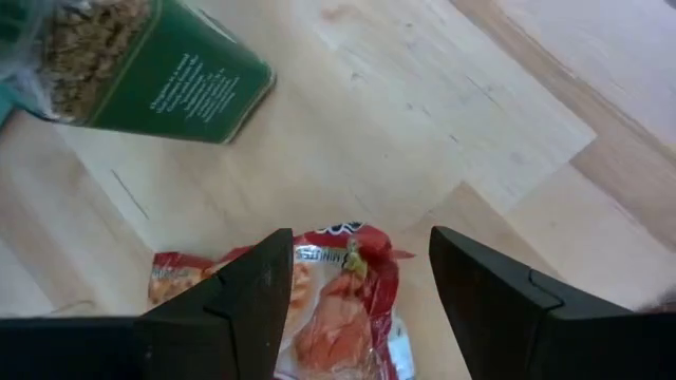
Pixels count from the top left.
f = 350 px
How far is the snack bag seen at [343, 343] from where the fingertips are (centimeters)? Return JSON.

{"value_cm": 4.1}

